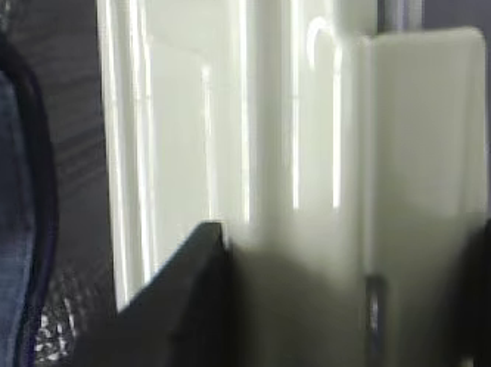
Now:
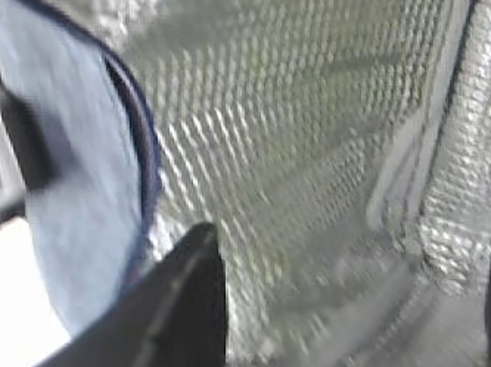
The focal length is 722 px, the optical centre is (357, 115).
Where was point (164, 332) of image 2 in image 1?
on the gripper
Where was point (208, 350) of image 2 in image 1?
on the gripper
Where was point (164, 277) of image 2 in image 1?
on the gripper
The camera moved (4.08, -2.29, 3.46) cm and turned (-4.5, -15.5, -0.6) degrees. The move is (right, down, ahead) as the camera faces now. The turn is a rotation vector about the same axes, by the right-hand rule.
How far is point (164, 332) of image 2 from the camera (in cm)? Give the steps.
In image 1: it moves with the camera, so can't triangulate
Depth by eye ~ 8.7 cm
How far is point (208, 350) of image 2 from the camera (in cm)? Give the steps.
In image 1: it moves with the camera, so can't triangulate
Depth by eye ~ 10.6 cm
